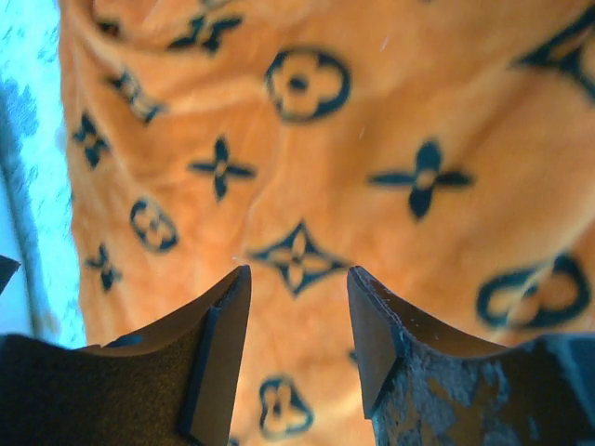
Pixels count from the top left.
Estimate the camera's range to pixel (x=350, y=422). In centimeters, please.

Around 27 centimeters.

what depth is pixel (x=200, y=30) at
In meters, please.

I'd estimate 0.27 meters.

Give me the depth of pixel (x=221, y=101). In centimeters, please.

Its depth is about 28 centimeters.

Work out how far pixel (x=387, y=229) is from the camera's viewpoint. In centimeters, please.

Depth: 24 centimeters.

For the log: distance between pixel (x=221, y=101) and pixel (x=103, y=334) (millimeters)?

About 296 millimeters apart.

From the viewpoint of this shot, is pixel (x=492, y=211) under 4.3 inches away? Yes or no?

No

